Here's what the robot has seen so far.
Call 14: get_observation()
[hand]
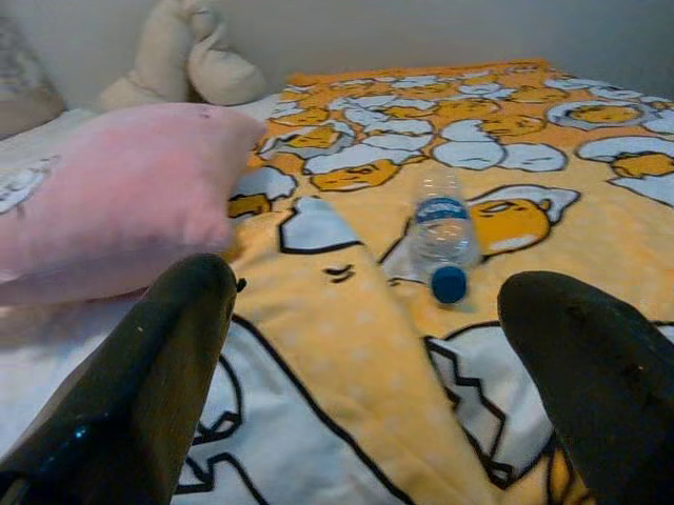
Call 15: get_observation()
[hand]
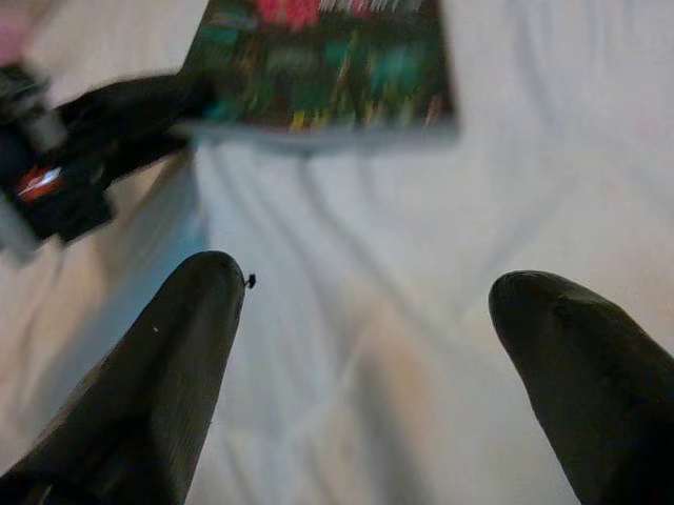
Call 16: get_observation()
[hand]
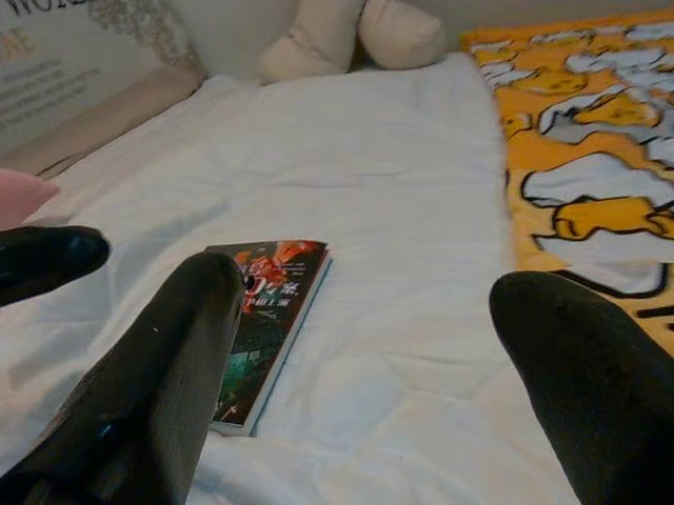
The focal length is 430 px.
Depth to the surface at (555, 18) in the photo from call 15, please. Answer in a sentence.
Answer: I'd estimate 20.5 cm.
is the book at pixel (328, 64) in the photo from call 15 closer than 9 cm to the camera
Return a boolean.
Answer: False
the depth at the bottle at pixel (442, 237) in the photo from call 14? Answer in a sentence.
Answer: The depth is 37.1 cm.
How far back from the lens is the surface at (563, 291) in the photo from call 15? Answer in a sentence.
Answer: I'd say 8.0 cm.
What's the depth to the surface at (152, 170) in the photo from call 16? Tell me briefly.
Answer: Around 70.0 cm.
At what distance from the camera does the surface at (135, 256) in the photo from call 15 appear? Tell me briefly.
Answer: Looks like 24.3 cm.
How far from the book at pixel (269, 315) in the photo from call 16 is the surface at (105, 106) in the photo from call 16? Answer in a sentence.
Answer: The distance is about 80.6 cm.
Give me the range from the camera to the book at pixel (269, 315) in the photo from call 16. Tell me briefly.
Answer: About 34.0 cm.
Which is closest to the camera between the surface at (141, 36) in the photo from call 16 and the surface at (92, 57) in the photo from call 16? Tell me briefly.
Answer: The surface at (92, 57) in the photo from call 16.
